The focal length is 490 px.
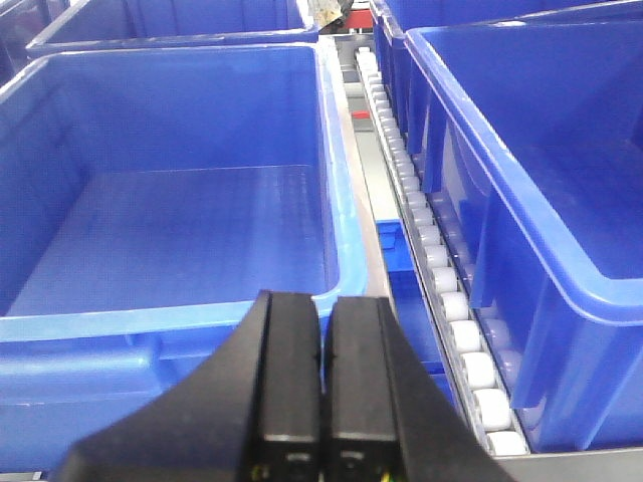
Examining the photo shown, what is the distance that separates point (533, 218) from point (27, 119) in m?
0.486

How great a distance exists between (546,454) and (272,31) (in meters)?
0.523

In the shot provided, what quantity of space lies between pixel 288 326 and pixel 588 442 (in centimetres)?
30.6

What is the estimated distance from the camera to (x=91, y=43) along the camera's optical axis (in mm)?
603

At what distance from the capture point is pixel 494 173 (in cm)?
34.8

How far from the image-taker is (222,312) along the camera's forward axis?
0.793 feet

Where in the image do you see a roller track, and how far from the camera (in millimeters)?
(442, 282), 506 millimeters

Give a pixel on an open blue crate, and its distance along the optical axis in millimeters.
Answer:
[170,220], 577 millimeters

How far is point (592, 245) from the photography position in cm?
53.2

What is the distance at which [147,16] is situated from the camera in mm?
974

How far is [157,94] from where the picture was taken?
599 mm

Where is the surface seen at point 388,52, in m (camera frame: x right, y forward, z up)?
(0.120, 0.755, 0.252)

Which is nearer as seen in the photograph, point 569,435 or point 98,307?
point 569,435

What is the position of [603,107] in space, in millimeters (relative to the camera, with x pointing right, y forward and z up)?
(387, 659, 146)

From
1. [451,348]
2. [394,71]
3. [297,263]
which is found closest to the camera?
[451,348]

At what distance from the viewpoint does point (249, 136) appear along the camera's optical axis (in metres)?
0.633

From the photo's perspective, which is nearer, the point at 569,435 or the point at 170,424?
the point at 170,424

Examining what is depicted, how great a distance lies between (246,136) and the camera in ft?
2.078

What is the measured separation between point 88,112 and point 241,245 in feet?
0.841
